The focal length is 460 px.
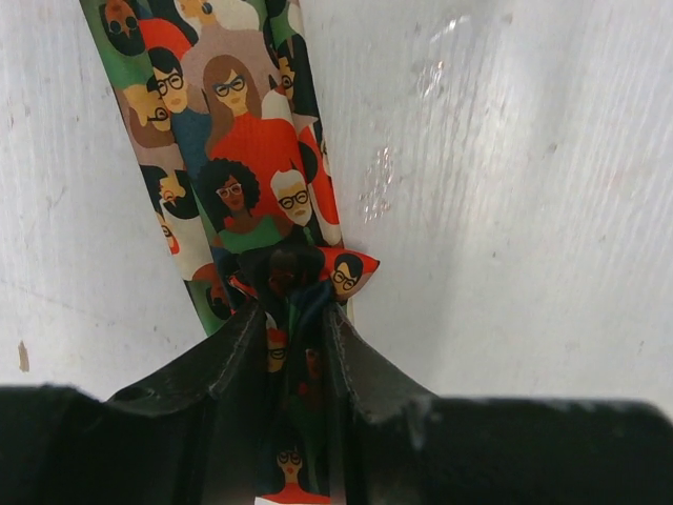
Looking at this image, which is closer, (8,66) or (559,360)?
(8,66)

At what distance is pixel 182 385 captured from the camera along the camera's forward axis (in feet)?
0.253

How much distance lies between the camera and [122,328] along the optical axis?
0.156 metres

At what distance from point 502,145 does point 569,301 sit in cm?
6.0

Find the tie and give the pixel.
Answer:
(236,137)

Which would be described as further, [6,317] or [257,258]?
[6,317]

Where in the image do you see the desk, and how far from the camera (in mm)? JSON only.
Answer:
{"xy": [552, 210], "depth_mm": 149}

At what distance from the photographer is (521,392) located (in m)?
0.172

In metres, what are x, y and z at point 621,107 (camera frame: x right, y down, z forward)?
(0.084, -0.043, 0.139)

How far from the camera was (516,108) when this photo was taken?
13.7cm

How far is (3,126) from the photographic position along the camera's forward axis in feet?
0.432

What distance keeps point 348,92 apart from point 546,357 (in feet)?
0.381

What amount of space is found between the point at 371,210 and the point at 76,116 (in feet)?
0.310

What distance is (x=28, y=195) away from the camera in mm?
139

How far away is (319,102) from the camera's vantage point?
0.440ft

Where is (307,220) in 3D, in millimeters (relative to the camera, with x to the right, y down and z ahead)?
(-9, -10, 136)

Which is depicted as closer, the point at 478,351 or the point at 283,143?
the point at 283,143

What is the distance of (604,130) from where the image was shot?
14.1 centimetres

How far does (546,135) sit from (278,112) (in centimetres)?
8.1
